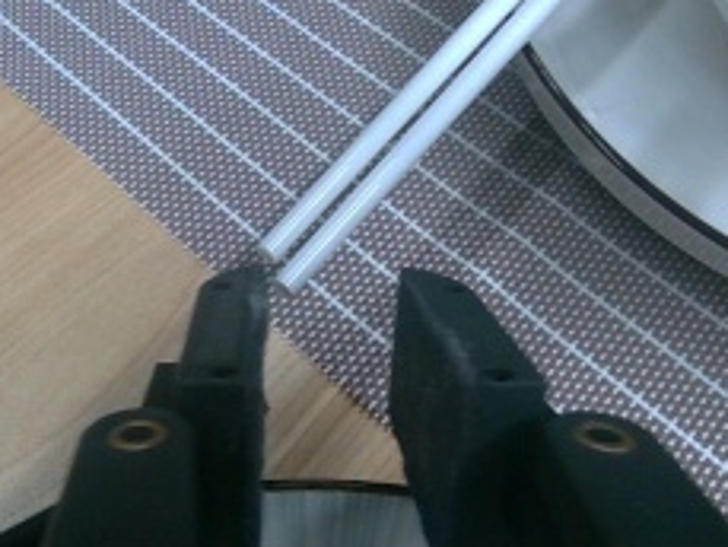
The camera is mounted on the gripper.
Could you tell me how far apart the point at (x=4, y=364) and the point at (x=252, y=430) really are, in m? Approximately 0.085 metres.
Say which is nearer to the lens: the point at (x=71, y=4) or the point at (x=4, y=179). Pretty sure it's the point at (x=4, y=179).
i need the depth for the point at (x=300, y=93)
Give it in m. 0.169 metres.
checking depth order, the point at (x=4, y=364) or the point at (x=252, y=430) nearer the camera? The point at (x=252, y=430) is the nearer one.
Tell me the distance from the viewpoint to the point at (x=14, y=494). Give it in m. Estimated at 0.121 metres.
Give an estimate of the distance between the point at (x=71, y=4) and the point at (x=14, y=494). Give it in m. 0.128 metres
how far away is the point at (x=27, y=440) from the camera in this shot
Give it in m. 0.126 metres, roughly.
